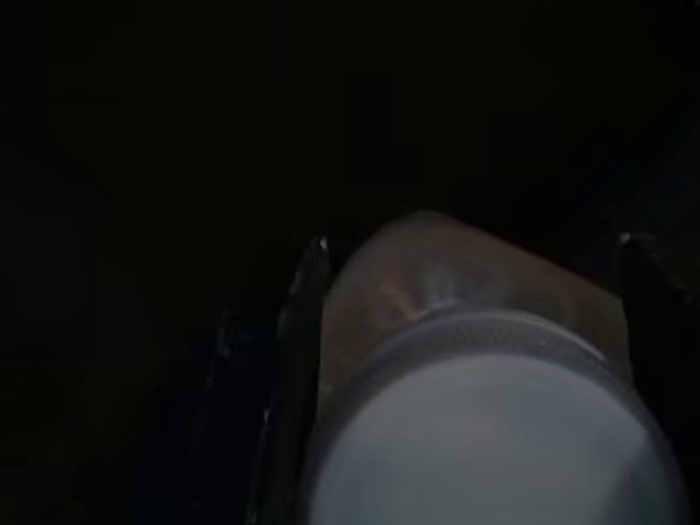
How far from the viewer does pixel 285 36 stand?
26.2cm

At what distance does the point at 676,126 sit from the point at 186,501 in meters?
0.264

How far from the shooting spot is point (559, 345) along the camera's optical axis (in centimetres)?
7.9

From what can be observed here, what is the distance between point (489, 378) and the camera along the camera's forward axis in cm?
7.7

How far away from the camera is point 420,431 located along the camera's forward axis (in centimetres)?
7.8

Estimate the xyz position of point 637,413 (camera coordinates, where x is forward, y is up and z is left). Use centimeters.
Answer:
(7.7, -1.3, -2.5)

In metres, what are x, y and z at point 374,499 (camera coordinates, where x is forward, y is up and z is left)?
(0.078, -0.020, -0.002)

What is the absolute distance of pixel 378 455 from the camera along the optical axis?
7.8cm

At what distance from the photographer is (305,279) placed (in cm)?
9.2

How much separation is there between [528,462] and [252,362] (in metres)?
0.025

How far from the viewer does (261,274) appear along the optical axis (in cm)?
9.5

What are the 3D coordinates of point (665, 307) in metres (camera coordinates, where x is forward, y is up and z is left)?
(0.089, -0.005, -0.032)

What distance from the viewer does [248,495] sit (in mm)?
69

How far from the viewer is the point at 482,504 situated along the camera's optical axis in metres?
0.078
